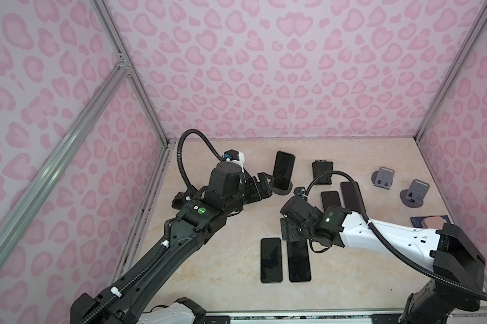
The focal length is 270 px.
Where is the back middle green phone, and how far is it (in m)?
(284, 166), 0.995 m
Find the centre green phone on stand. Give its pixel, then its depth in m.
(271, 271), 0.845 m
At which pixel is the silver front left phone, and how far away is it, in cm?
(349, 192), 104.7 cm
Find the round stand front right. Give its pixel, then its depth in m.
(414, 197), 0.980 m
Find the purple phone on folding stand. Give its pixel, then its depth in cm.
(301, 270), 84.5 cm
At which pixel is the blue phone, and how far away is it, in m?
(329, 198), 1.032 m
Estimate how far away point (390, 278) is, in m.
0.848
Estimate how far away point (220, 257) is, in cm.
88.5
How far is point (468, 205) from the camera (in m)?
0.977
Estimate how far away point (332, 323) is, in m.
0.765
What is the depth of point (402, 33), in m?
0.915
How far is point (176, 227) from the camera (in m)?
0.509
